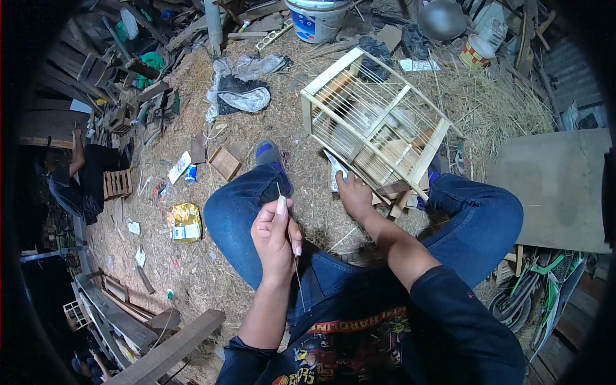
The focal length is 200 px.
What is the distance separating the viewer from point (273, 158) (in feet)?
2.73

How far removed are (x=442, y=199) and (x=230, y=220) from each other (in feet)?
2.04

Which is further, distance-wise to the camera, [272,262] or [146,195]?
[146,195]

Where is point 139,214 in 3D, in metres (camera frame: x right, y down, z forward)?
(-1.322, 0.125, 1.040)

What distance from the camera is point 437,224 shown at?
0.79 m

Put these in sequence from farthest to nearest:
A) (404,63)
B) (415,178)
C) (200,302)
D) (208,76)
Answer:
(200,302), (208,76), (404,63), (415,178)

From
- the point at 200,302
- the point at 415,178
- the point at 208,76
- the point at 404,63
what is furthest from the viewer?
the point at 200,302

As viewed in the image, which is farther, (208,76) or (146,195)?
(146,195)

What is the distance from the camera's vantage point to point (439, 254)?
0.38 m

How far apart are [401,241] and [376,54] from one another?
86.9cm

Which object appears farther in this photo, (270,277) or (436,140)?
(436,140)

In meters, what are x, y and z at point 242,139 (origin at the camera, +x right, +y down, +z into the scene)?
(-0.357, -0.289, 0.897)

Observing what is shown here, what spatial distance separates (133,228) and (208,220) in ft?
4.69

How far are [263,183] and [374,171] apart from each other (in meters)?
0.33

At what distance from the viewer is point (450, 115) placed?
0.74m

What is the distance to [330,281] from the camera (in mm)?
448

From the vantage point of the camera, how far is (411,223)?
31.75 inches

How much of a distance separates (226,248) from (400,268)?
36.5 centimetres

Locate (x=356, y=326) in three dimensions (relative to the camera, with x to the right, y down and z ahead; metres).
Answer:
(0.075, 0.236, 0.301)

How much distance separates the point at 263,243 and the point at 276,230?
3.2 cm

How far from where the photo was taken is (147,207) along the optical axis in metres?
1.02

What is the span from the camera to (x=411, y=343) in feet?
0.63

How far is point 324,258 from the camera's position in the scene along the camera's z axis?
48.9 cm
